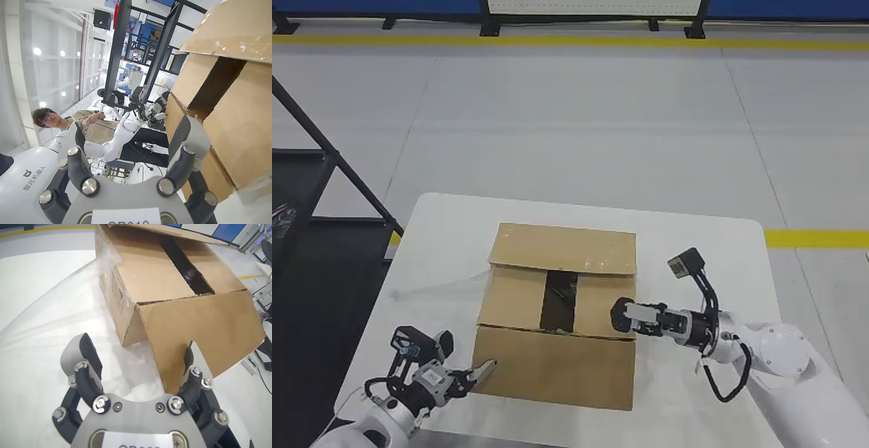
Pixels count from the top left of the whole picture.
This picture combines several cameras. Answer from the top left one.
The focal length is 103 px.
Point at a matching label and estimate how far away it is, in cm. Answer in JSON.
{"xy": [126, 216], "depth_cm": 4.6}
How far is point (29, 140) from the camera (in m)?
3.445
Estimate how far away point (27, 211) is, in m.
0.220
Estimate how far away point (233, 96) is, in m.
0.137
